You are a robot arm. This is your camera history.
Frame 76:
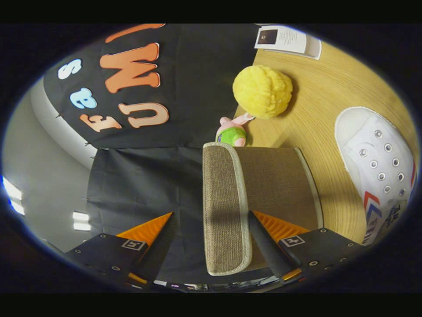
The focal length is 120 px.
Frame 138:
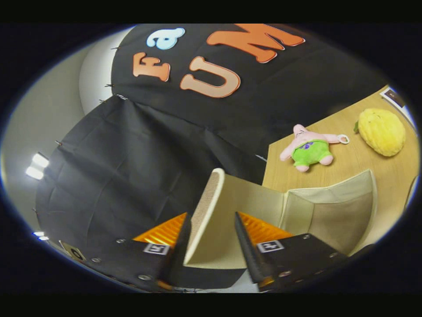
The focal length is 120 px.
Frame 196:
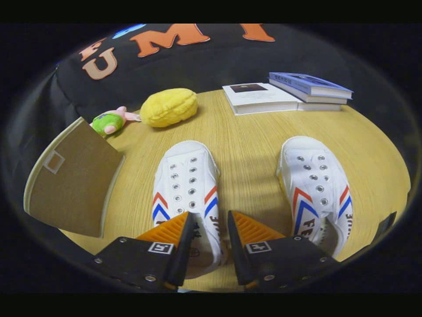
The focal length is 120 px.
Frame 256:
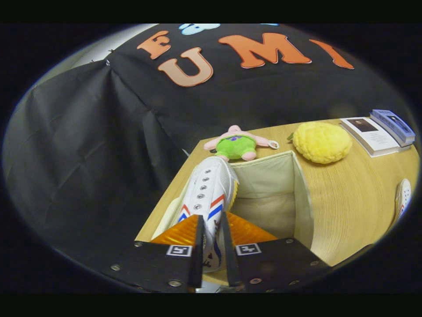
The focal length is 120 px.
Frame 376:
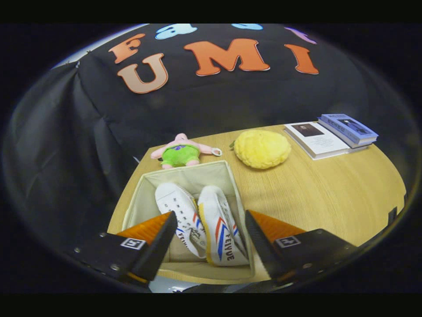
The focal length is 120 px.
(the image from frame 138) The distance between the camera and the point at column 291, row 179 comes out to 355 mm.
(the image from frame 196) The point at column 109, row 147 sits 193 mm from the camera.
